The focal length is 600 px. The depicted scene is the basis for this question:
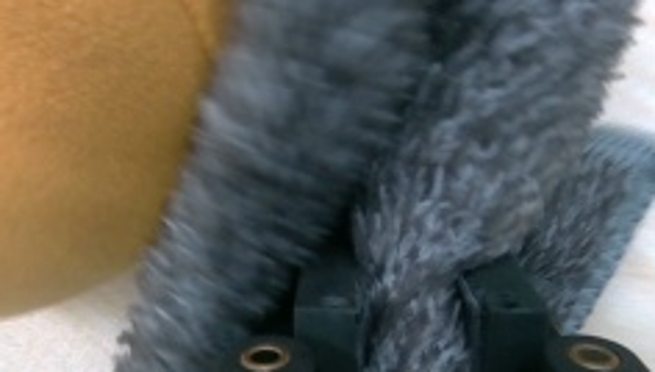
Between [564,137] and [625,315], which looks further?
[625,315]

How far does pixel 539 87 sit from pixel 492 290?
0.093 ft

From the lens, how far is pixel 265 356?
7.4 cm

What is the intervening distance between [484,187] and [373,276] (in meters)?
0.020

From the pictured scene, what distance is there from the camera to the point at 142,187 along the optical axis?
8.8 cm

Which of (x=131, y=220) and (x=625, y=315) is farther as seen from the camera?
(x=625, y=315)

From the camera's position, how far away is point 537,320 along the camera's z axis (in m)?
0.075

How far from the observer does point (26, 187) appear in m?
0.095

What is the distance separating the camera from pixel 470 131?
82mm

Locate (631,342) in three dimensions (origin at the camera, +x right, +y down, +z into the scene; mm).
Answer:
(66, 34, 127)

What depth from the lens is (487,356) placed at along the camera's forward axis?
0.247 feet

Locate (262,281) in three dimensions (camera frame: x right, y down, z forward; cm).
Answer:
(-1.0, 1.5, 9.0)

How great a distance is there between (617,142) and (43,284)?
0.367 feet

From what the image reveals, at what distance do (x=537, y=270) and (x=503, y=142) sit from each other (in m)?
0.041

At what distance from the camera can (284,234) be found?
0.289 feet

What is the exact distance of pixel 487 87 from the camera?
8.2cm

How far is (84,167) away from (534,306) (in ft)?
0.236

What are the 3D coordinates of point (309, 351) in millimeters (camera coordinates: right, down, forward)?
(-2, 21, 74)

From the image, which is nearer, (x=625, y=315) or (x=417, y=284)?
(x=417, y=284)

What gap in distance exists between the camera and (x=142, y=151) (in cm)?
9.1

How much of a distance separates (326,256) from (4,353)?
85mm
